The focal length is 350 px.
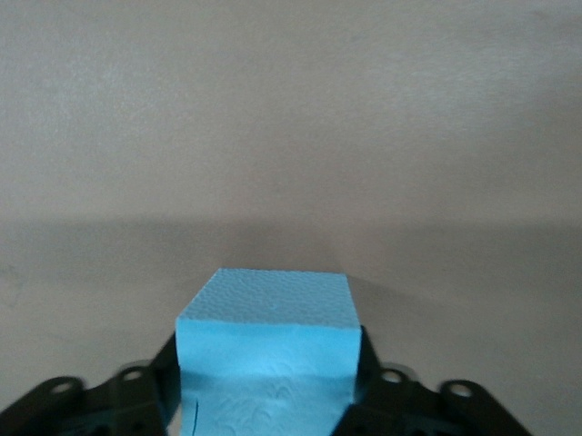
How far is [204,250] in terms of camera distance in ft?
0.55

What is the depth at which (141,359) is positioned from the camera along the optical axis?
0.581ft

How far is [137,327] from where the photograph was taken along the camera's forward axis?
174mm

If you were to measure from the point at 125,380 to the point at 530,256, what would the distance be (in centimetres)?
17.2

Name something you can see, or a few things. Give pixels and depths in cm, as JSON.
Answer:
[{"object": "blue block", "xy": [265, 337], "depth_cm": 11.3}]

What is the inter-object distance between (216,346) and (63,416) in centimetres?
4.5

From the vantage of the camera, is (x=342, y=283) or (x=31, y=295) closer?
(x=342, y=283)

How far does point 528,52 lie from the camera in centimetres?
14.7

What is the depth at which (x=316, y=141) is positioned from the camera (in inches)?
6.15

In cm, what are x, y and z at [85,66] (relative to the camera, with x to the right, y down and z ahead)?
(-9.3, -6.9, 15.6)

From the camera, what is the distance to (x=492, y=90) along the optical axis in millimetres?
150

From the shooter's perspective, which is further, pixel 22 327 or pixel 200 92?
pixel 22 327

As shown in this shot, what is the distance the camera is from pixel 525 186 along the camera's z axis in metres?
0.15

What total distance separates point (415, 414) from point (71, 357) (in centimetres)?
16.8

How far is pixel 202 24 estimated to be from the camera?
0.494 ft

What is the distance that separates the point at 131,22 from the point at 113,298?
128mm

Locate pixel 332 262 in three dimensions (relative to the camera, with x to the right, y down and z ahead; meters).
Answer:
(0.018, 0.019, 0.164)
